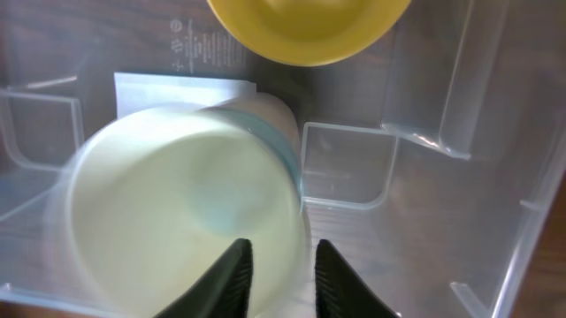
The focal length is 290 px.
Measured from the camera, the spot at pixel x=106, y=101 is 9.9 inches away.
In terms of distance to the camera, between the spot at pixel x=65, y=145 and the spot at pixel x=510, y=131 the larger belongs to the spot at pixel x=65, y=145.
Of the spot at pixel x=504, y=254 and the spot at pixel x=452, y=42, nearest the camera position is the spot at pixel x=452, y=42.
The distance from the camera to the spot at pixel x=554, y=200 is 9.1 inches.
